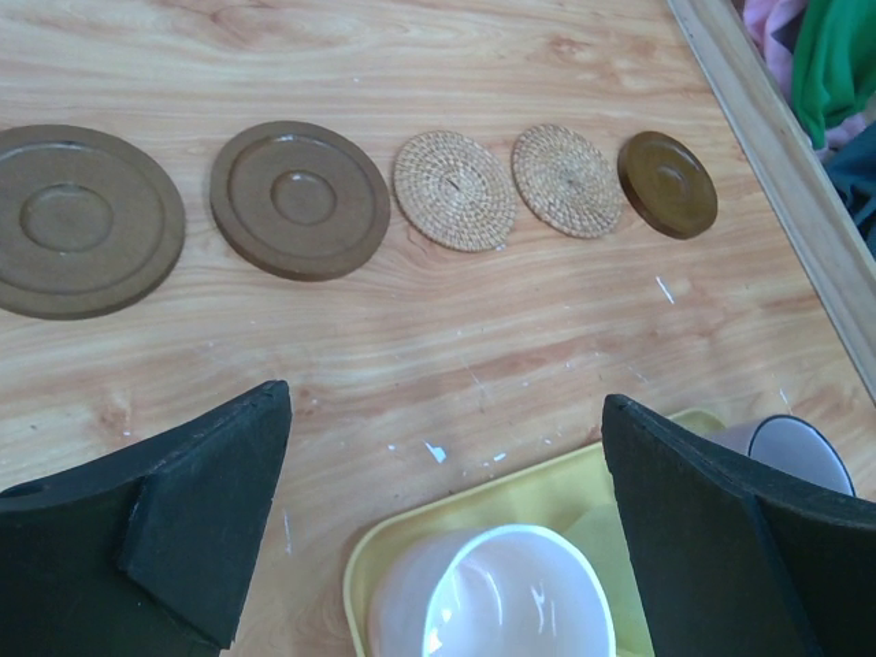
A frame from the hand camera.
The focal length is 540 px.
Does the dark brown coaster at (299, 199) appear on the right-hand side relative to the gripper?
No.
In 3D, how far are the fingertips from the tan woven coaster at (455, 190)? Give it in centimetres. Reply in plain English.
Approximately 26.7 centimeters.
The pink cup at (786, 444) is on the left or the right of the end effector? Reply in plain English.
Right, no doubt.
